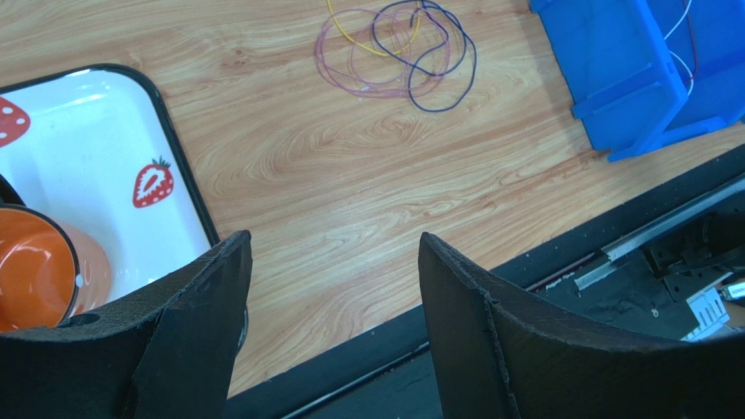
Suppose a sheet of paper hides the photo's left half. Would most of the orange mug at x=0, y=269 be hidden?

yes

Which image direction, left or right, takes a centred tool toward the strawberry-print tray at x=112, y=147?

left

